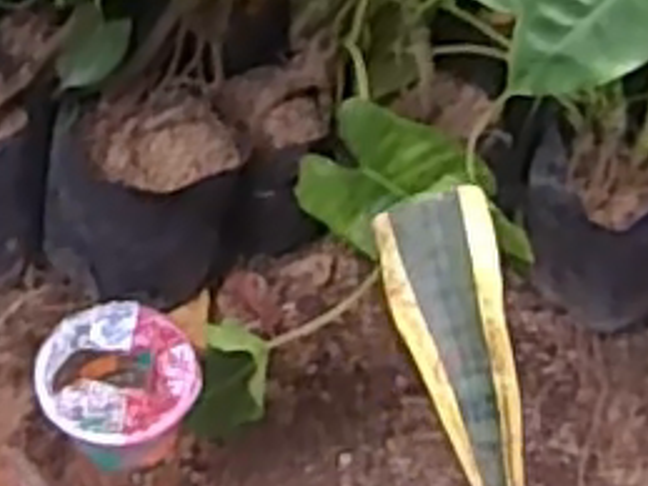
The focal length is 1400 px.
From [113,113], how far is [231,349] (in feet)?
0.77

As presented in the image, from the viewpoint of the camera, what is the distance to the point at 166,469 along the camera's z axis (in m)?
0.85

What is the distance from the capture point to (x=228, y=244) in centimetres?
102.0

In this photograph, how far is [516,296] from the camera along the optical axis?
1009 mm

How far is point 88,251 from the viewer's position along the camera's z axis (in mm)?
954

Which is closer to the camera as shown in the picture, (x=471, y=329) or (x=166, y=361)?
(x=471, y=329)

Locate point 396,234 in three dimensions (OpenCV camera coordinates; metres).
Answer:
(0.029, -0.003, 0.575)

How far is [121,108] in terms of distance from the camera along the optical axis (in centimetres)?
95.4

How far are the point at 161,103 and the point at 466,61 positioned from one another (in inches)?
8.21

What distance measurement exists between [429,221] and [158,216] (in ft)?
1.30

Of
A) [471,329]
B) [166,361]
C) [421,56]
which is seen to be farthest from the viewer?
[421,56]

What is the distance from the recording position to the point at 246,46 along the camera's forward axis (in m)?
0.99

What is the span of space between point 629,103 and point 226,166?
0.27 m

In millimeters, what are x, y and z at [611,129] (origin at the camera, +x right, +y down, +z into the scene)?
(191, -75, 954)

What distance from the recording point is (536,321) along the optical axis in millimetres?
996

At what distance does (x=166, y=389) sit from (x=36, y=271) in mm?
252

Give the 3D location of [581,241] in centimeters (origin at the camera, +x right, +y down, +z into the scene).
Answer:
(16.8, 0.0, 93.3)

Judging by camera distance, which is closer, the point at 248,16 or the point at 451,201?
the point at 451,201

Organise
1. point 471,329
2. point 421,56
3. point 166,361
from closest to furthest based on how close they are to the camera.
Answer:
point 471,329
point 166,361
point 421,56

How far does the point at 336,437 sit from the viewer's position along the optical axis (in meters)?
0.96

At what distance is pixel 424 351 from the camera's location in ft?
1.78

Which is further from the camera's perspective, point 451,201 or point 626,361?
point 626,361
